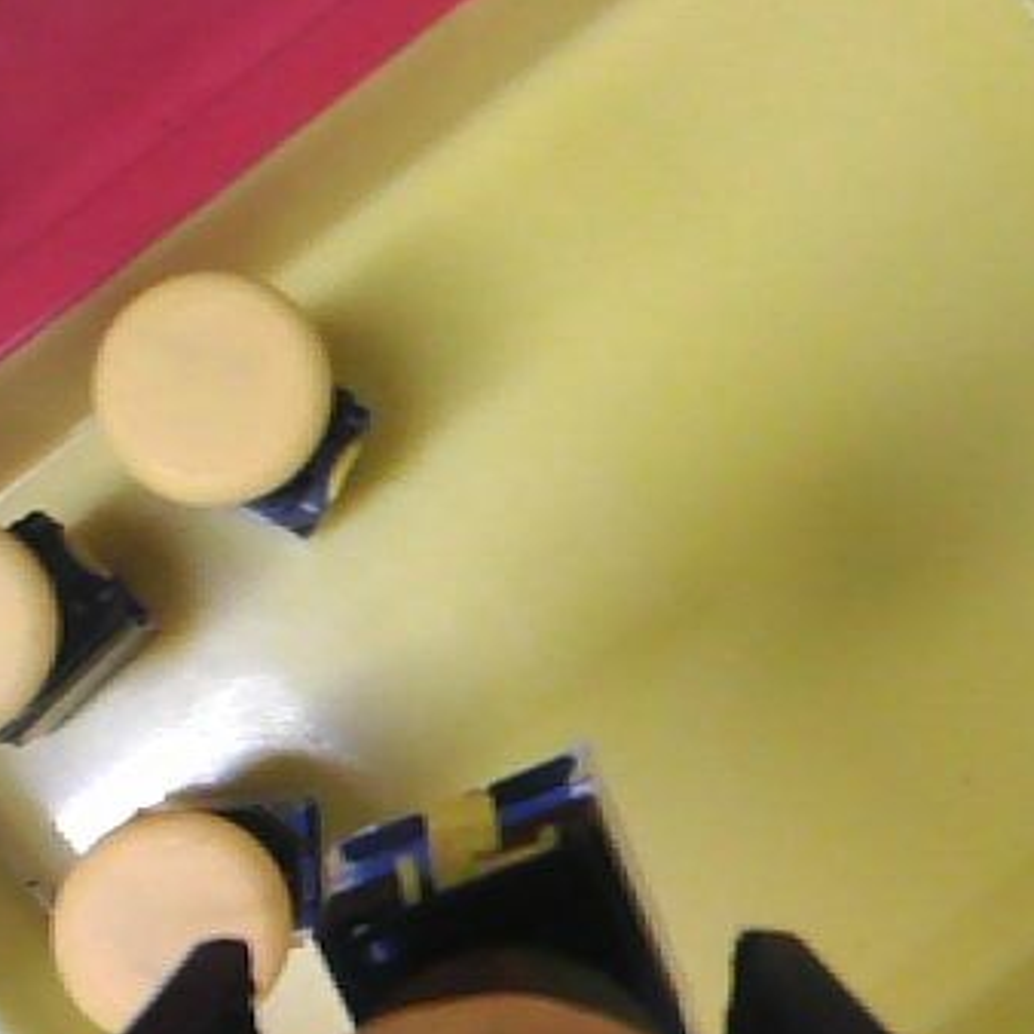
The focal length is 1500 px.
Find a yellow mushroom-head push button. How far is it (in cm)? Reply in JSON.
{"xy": [221, 411], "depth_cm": 24.9}
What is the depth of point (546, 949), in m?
0.144
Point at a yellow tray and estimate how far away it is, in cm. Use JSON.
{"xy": [916, 371], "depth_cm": 32.2}
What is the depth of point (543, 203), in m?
0.322
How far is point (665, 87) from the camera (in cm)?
32.3
